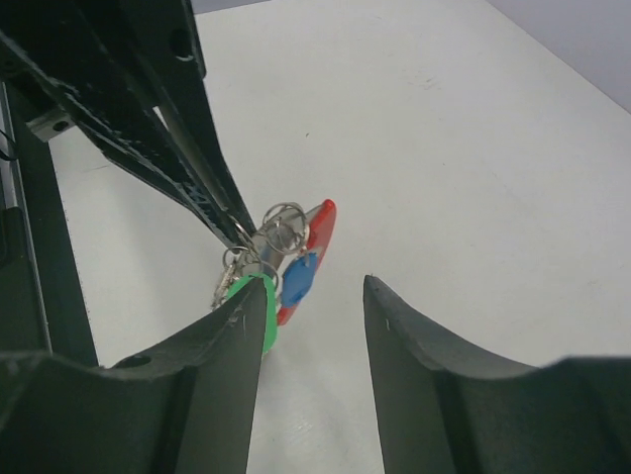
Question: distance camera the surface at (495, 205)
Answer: Around 432 millimeters.

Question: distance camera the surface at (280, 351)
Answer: Around 332 millimeters.

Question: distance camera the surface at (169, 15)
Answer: Around 116 millimeters.

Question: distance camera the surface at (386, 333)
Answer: Around 105 millimeters.

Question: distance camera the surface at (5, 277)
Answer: Around 347 millimeters.

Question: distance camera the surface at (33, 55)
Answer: Around 103 millimeters.

